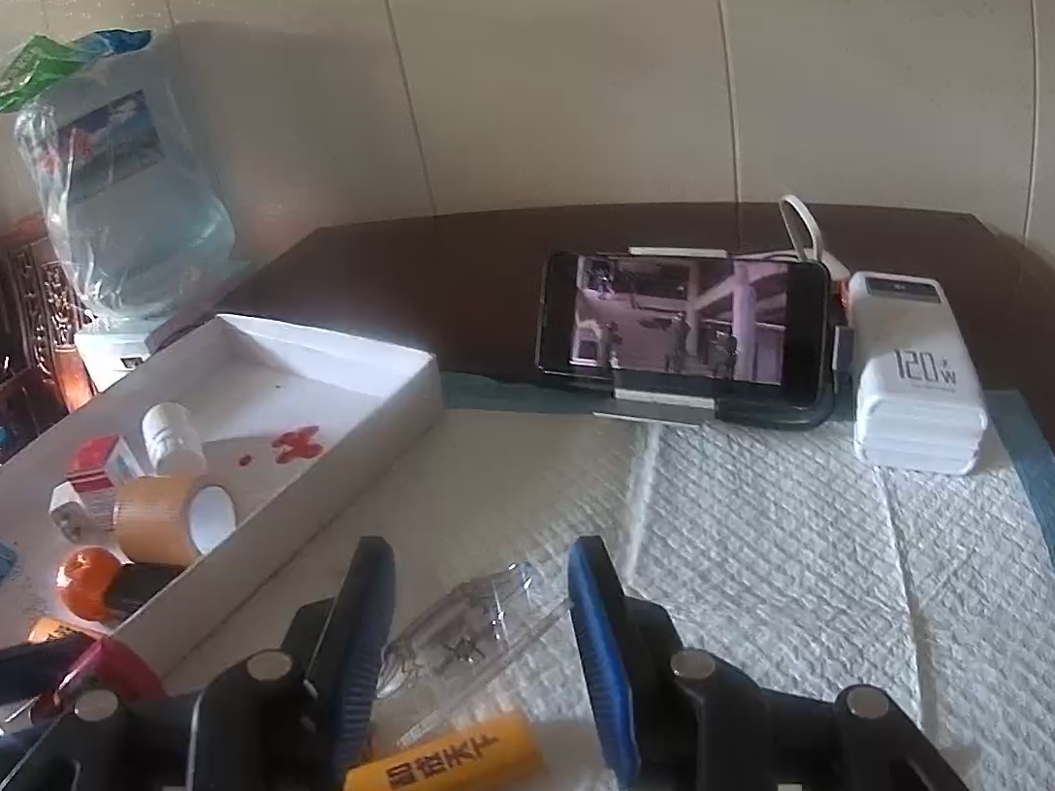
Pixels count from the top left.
Please work out how wide the phone is. Reply in plain English.
Roughly 2.9in.
How far does the camera sit from the phone? Reply in plain English.
11.1in.
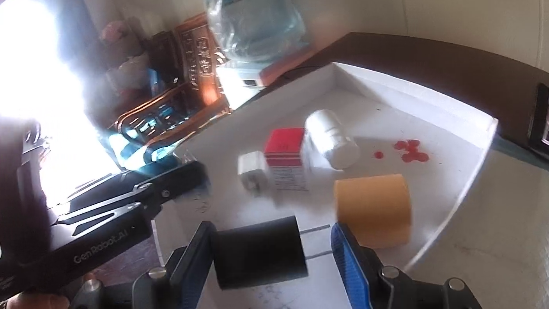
Please work out how wide the white bottle at x=324, y=128 is. Reply in plain English.
Roughly 1.2in.
How far does the camera sit from the white tray? Reply in plain English.
11.0in.
